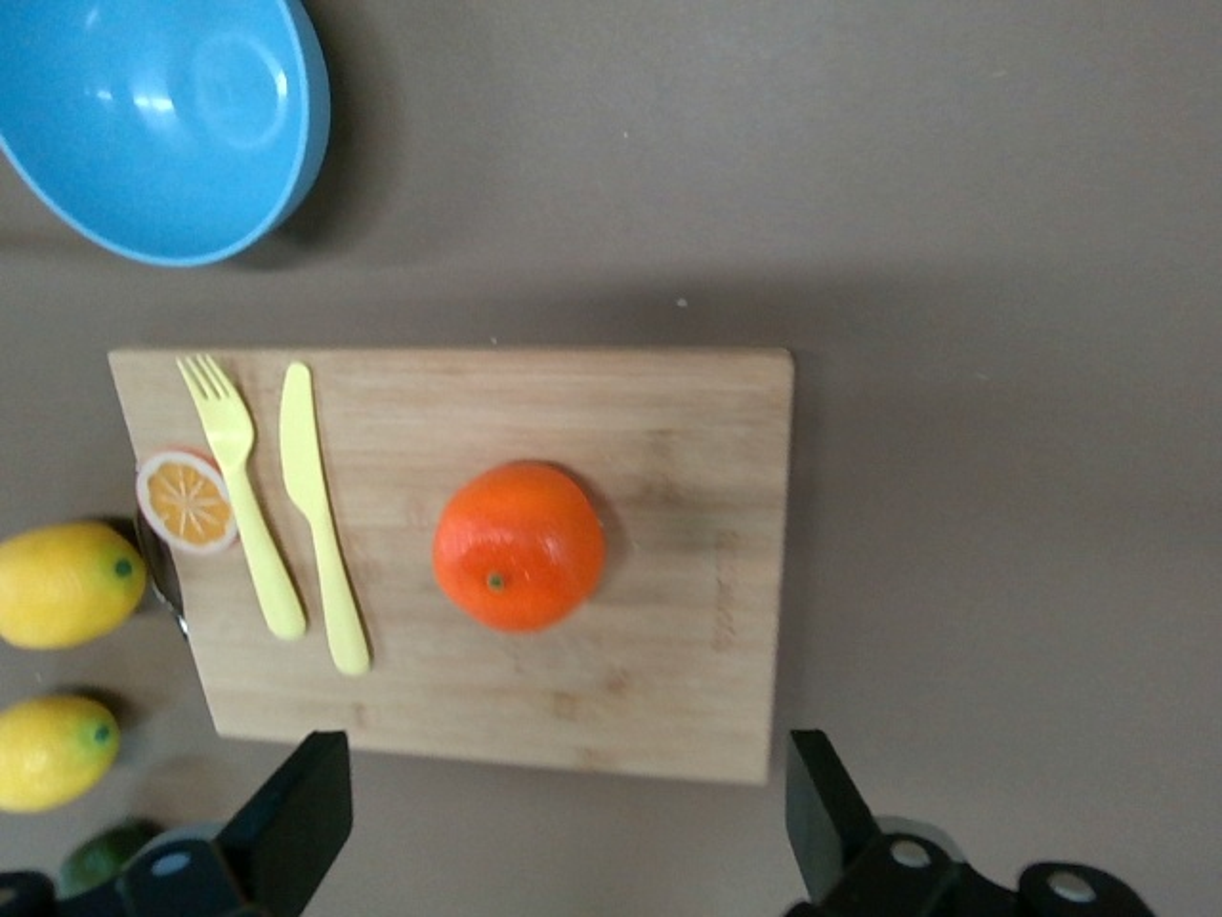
> Tell me how wide the cutting board at [652, 682] is.
~10.2 inches.
> 2 inches of clearance, enough for the orange at [520, 545]? (Y/N)
N.
> Depth-wise, which is further back, the yellow knife at [298, 421] or the orange at [520, 545]?
The yellow knife.
> I'd like to know the distance between the yellow knife at [298, 421] and the orange at [520, 545].
~5.4 inches.
